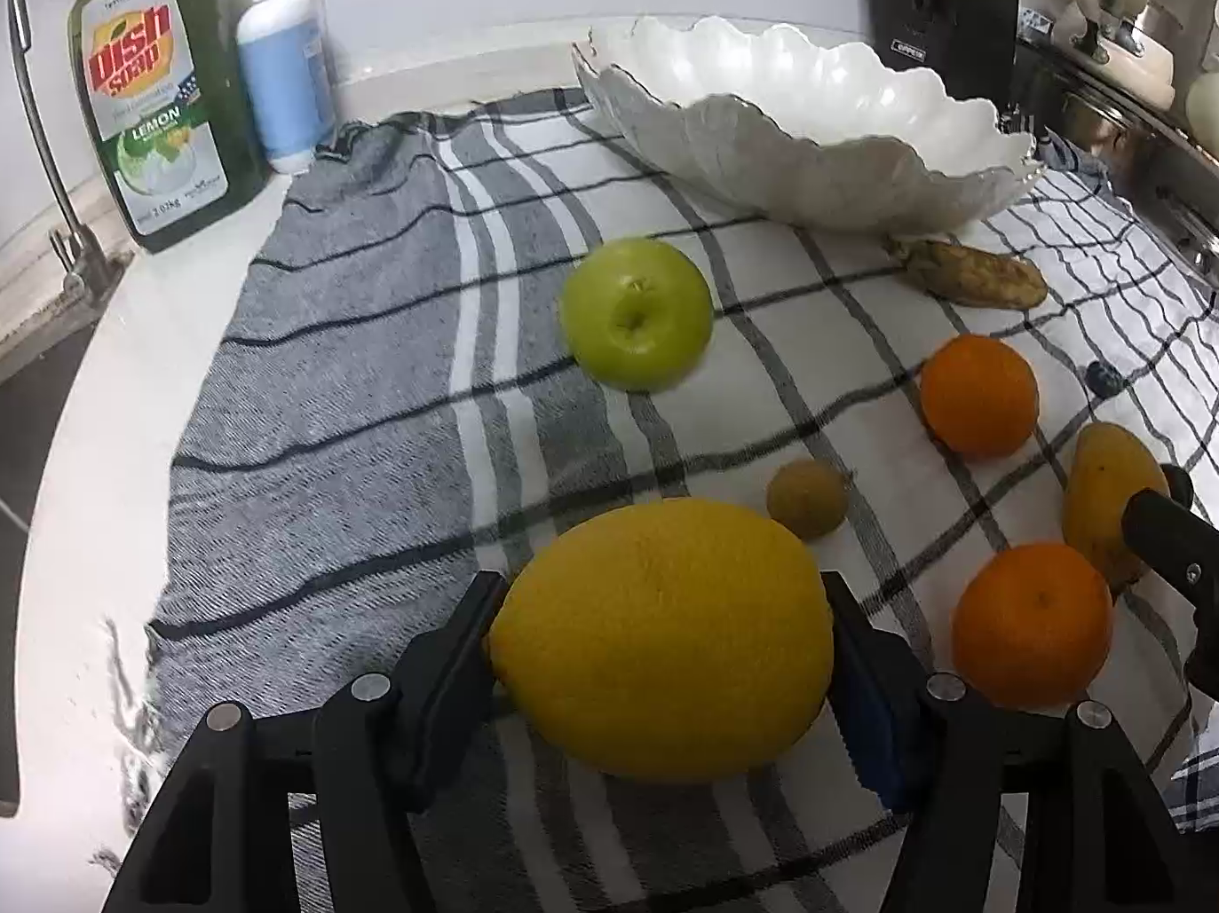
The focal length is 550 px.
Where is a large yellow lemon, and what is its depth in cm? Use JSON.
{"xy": [664, 641], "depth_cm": 7.6}
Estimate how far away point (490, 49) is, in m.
0.339
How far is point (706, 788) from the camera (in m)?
0.111
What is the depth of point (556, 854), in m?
0.098
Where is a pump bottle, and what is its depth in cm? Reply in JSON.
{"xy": [282, 77], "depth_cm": 23.6}
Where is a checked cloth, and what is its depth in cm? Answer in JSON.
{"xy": [380, 405], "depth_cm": 17.2}
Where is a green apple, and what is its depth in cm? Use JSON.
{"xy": [637, 312], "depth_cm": 15.6}
